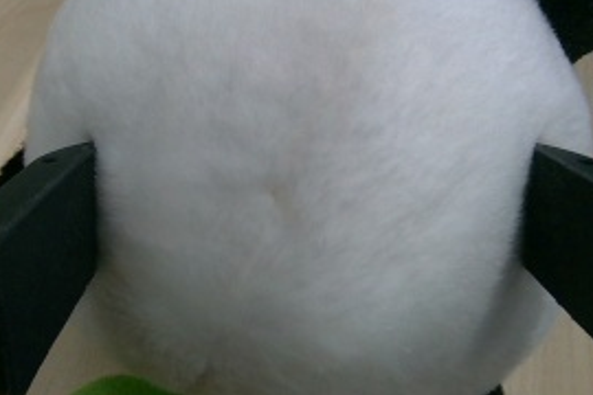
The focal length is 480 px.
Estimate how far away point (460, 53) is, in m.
0.074
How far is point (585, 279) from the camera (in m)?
0.069
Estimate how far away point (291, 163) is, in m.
0.070
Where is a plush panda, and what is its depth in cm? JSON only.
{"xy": [306, 143], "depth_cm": 7.0}
